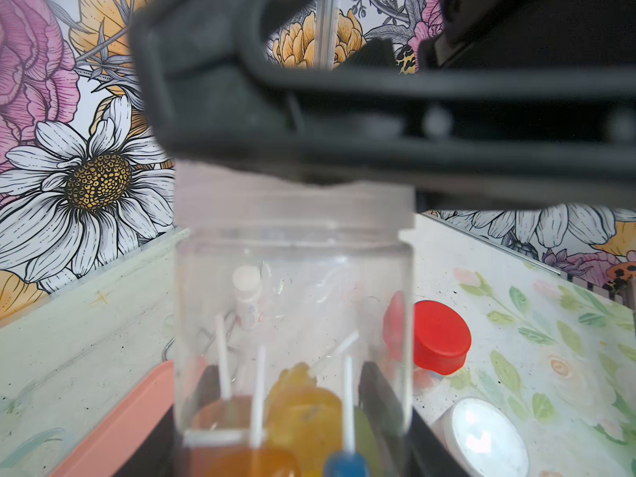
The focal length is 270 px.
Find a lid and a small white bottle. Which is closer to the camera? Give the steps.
Lid: at (443, 334), depth: about 29.0 cm
Small white bottle: at (246, 276), depth: about 5.7 cm
Compare the depths: 5.7 < 29.0
Closer to the camera: small white bottle
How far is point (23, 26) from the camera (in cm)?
32.7
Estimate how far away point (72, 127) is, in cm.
40.3
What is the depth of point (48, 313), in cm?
41.8
